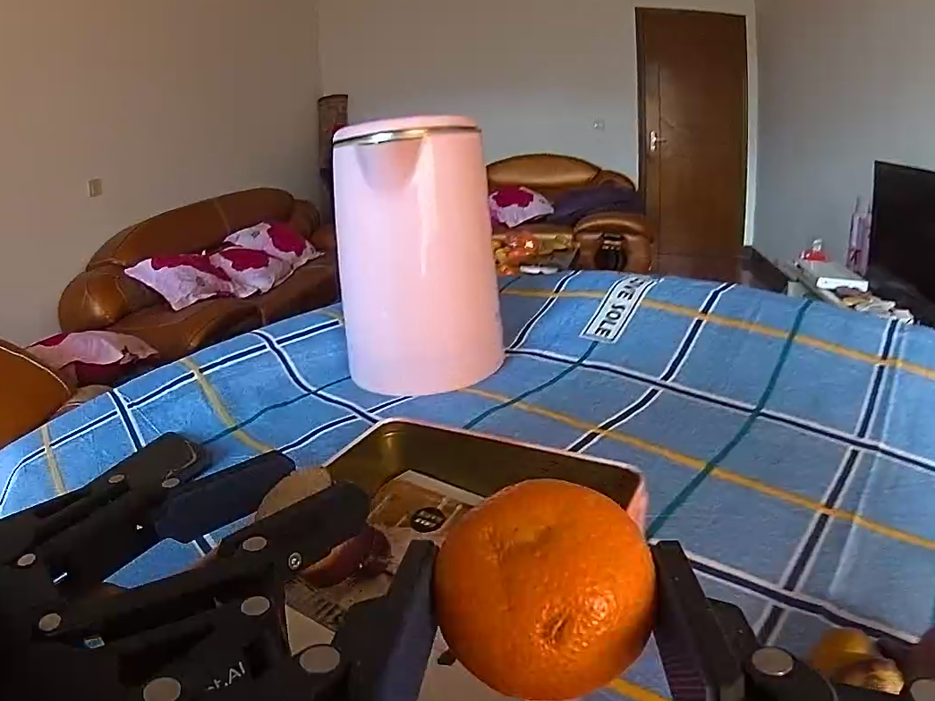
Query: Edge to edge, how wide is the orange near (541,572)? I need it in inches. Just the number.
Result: 1.6
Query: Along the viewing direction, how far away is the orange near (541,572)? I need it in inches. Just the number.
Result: 3.7
